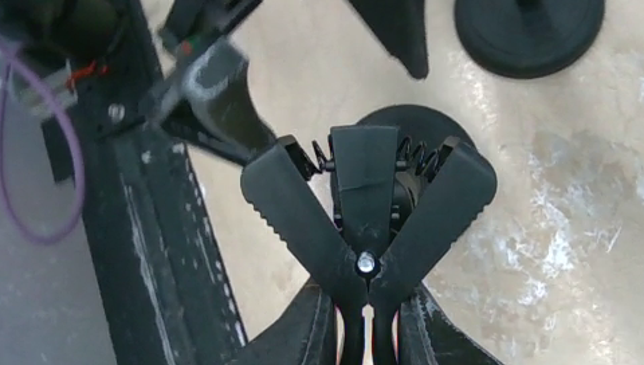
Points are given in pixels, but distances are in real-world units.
Between the point at (278, 78) and the point at (564, 2), the distance is 9.1 inches.
Of the point at (564, 2) and the point at (278, 78), the one in front from the camera's view is the point at (564, 2).
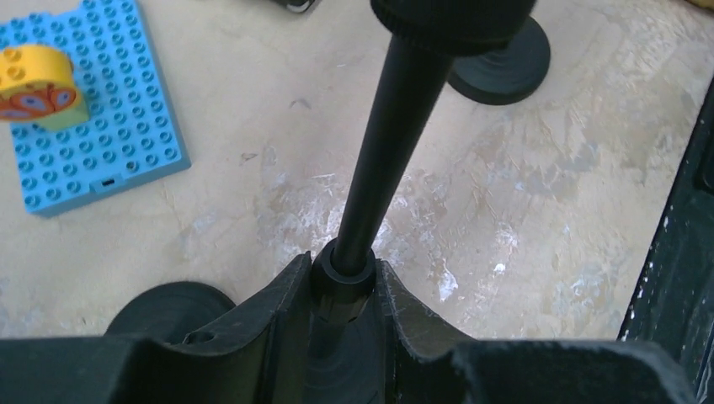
Between the point at (587, 314) and the point at (181, 264), the distance is 13.3 inches.
Of the point at (181, 264) and the point at (372, 90), the one in front from the camera's view is the point at (181, 264).
